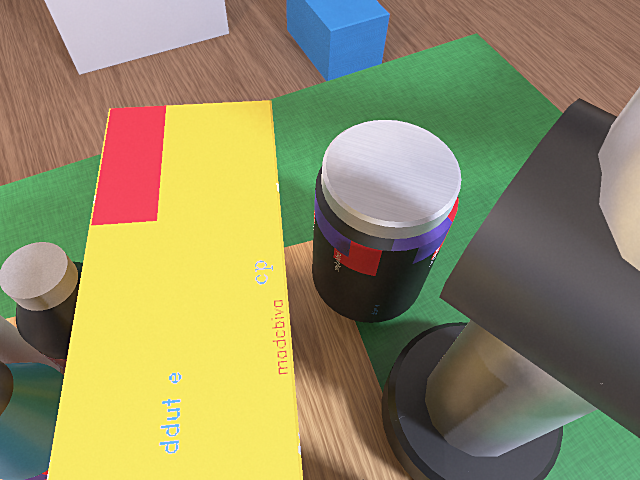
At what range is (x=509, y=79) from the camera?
1.649 feet

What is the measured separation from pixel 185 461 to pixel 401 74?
458 mm

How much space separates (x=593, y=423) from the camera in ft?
1.05

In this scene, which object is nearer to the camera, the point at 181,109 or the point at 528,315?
the point at 528,315

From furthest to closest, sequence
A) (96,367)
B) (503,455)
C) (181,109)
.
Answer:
(503,455), (181,109), (96,367)

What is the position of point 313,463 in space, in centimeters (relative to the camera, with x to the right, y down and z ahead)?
(-0.4, 13.8, 30.2)

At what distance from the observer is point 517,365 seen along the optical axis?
17.9cm

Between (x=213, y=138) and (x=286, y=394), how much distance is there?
95mm

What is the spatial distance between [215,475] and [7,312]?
306 millimetres

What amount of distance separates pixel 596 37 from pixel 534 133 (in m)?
1.78

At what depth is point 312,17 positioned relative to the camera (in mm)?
1589

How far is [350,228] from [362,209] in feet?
0.06

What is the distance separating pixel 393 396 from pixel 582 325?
0.18 meters

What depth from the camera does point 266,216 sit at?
158 mm

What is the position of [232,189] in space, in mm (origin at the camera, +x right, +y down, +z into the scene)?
(-29, -17, 163)

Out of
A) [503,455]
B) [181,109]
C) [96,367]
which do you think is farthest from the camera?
[503,455]

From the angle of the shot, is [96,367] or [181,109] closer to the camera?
[96,367]

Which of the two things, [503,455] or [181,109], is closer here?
[181,109]

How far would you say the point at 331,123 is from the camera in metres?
0.46

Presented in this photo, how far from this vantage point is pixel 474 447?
261mm

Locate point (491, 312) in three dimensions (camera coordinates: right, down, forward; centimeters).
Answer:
(5.2, 2.2, 14.8)

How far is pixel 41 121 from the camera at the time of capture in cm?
154.3

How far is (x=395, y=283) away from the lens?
0.30m
